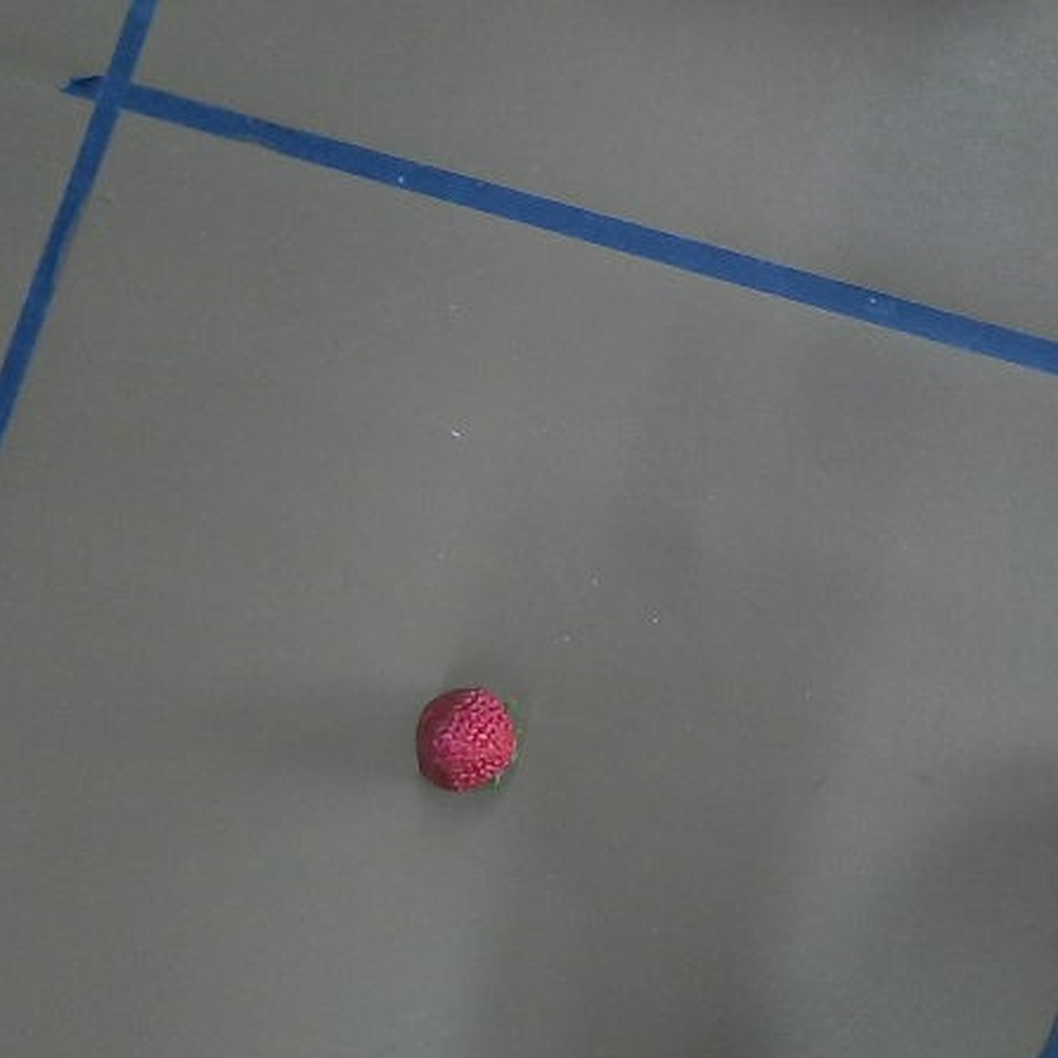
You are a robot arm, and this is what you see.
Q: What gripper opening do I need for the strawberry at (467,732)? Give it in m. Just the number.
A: 0.029
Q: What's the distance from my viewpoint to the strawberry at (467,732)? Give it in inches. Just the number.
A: 13.1
